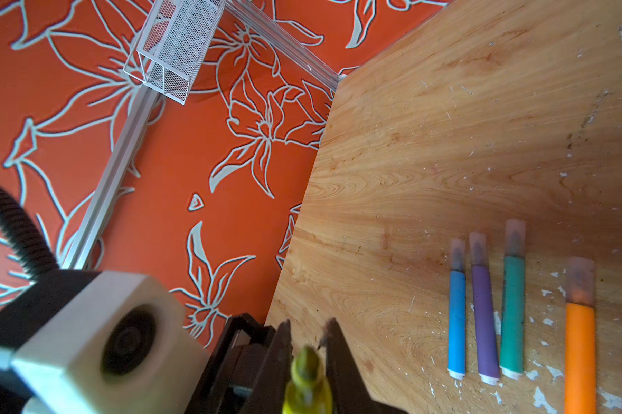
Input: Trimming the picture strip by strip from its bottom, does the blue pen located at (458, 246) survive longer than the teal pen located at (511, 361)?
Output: yes
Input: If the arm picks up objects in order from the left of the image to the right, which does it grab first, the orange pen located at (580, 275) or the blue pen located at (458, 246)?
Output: the blue pen
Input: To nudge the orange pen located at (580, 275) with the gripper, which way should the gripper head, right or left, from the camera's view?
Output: right
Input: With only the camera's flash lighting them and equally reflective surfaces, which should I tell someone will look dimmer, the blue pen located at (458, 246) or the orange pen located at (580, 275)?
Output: the blue pen
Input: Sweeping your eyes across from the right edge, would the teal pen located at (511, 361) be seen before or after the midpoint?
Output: before
